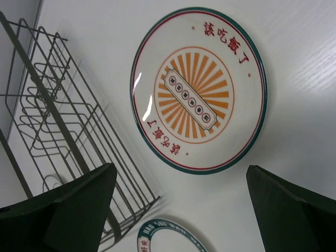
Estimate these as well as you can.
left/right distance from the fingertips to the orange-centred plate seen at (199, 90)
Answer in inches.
1.0 inches right

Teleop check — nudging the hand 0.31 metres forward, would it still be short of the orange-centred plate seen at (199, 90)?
no

